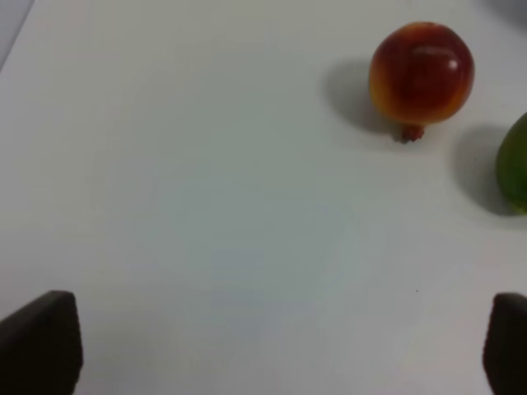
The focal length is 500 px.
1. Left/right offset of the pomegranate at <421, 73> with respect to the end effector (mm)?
Right: 111 millimetres
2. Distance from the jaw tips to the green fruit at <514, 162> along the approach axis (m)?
About 0.237 metres
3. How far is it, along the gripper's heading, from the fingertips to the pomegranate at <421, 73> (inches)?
About 10.8 inches
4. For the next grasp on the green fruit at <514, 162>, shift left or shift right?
Right
